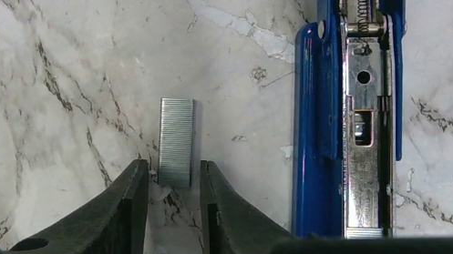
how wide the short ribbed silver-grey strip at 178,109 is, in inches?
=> 0.5 in.
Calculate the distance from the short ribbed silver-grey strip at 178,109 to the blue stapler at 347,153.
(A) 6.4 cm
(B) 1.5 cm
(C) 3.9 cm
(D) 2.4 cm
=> A
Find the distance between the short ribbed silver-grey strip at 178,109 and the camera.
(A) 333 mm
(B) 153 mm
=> B
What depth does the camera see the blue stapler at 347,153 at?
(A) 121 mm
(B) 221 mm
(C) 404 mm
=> A
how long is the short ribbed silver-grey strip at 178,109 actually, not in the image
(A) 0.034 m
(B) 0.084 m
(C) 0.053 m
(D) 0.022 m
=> A
